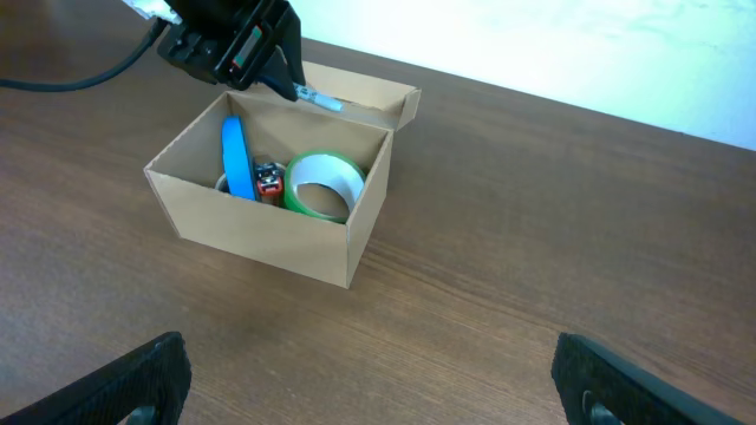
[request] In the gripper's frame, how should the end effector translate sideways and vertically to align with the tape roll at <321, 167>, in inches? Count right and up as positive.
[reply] [-2.3, -2.3]
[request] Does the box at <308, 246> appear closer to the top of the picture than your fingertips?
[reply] yes
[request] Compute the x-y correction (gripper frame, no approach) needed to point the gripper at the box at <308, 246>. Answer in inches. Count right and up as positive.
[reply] [-2.3, -3.8]
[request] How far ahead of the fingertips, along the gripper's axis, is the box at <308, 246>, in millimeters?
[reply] 223
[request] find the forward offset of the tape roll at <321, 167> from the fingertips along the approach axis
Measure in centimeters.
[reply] 32.7
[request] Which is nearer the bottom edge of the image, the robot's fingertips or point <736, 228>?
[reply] the robot's fingertips
